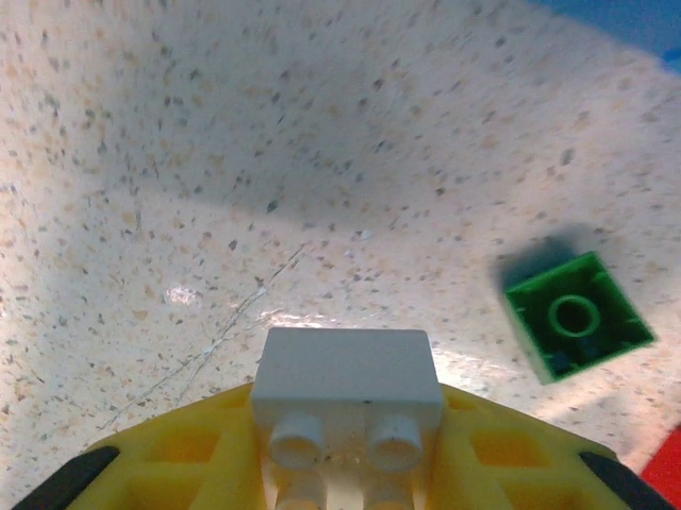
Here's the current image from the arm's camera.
What is the distance between the camera and the white brick located at 346,377 (metres)? Leave out the unit.

0.074

Can you tell if the point at 94,114 is more than 0.2 meters away from the camera? Answer yes or no.

No

For this photo, is the point at 551,257 or the point at 600,48 closer to the camera?

point at 600,48

